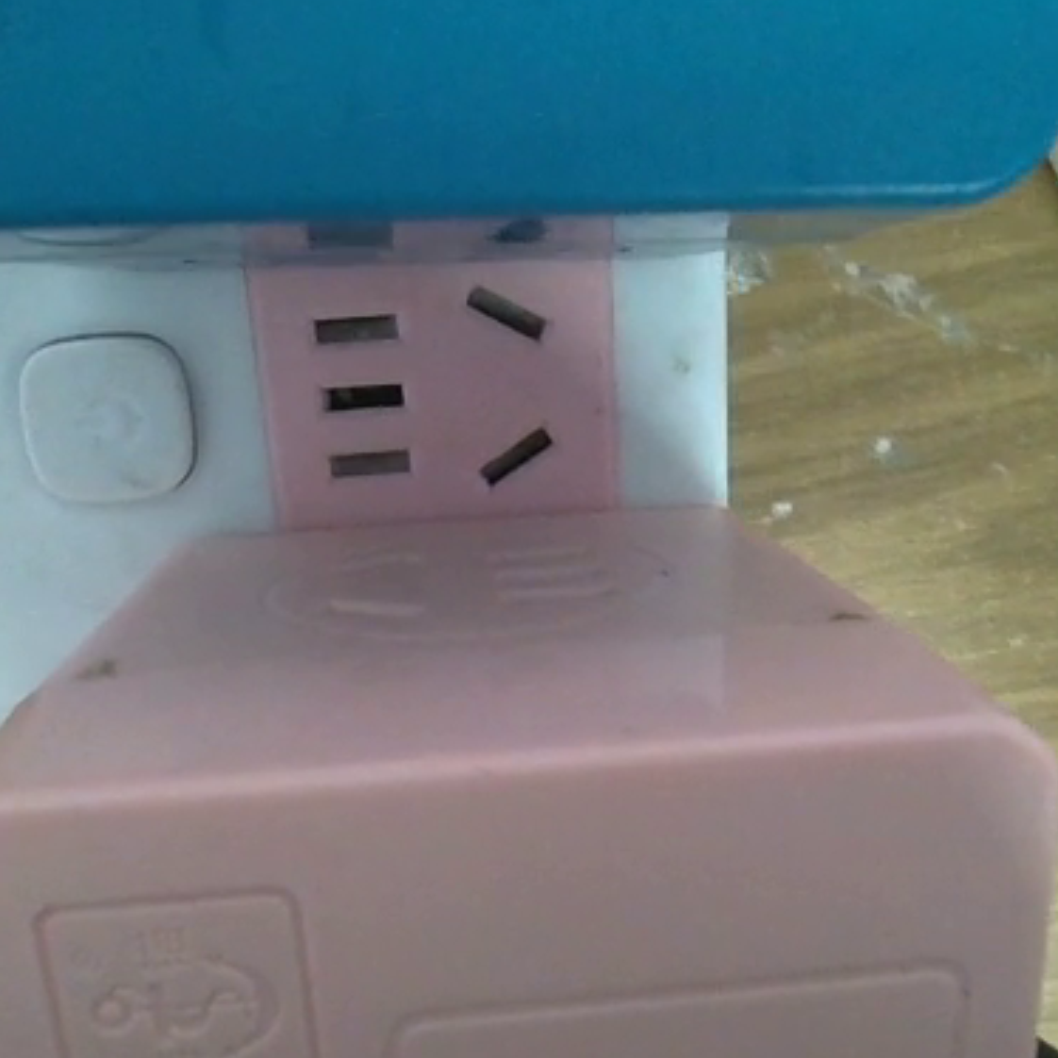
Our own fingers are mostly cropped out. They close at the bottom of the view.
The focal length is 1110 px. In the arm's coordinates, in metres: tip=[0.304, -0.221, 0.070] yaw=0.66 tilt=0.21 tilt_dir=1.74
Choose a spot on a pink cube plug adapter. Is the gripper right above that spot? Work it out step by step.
Pink cube plug adapter: pixel (454, 889)
Where the gripper would land: (516, 1043)
Gap right in the image ~ -0.006 m
Gap up in the image ~ 0.030 m
Image right, in the arm's axes = (cos(yaw), sin(yaw)) = (cos(0.66), sin(0.66)) = (0.790, 0.613)
Image up, in the arm's axes = (-sin(yaw), cos(yaw)) = (-0.613, 0.790)
Move = gap right * image right + gap up * image up = -0.006 * (0.790, 0.613) + 0.030 * (-0.613, 0.790) = (-0.023, 0.020) m
Target = tip + move = (0.304, -0.221) + (-0.023, 0.020) = (0.281, -0.201) m
Distance to move = sqrt((-0.023)**2 + 0.020**2) = 0.030 m
Lined up (within 0.02 m)? 0.030 >= 0.02, so no
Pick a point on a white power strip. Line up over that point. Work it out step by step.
White power strip: pixel (86, 578)
Where the gripper would land: (516, 1043)
Gap right in the image ~ -0.045 m
Gap up in the image ~ 0.033 m
Image right, in the arm's axes = (cos(yaw), sin(yaw)) = (cos(0.66), sin(0.66)) = (0.790, 0.613)
Image up, in the arm's axes = (-sin(yaw), cos(yaw)) = (-0.613, 0.790)
Move = gap right * image right + gap up * image up = -0.045 * (0.790, 0.613) + 0.033 * (-0.613, 0.790) = (-0.056, -0.002) m
Target = tip + move = (0.304, -0.221) + (-0.056, -0.002) = (0.248, -0.223) m
Distance to move = sqrt((-0.056)**2 + (-0.002)**2) = 0.056 m
Lined up to begin with (within 0.02 m)? 0.056 >= 0.02, so no
